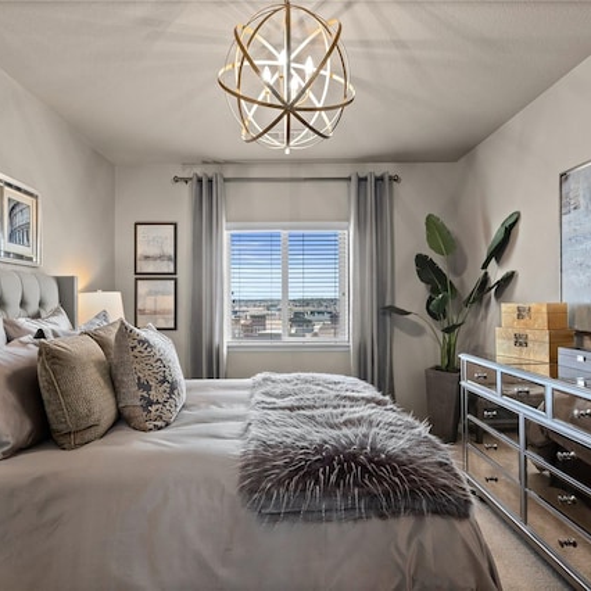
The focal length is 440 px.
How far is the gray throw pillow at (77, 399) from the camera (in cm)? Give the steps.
Opposite edges: (66, 336), (88, 443)
True size ≈ 36.8 cm
Apparent size = sqrt((88 - 66)^2 + (443 - 336)^2) = 109 px
Depth = focal length * true size / apparent size = 440 * 36.8 / 109 = 148.6 cm
